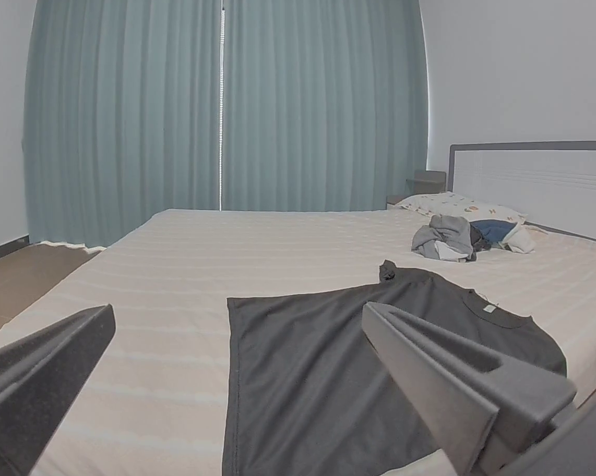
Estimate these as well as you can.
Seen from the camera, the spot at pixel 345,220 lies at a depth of 1.52 m.
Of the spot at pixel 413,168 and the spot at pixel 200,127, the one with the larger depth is the spot at pixel 413,168.
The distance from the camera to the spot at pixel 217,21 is 1.47 m.
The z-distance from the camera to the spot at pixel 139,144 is 1.61 m.
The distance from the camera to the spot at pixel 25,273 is 1.22 m.
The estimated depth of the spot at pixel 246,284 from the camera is 0.68 m.
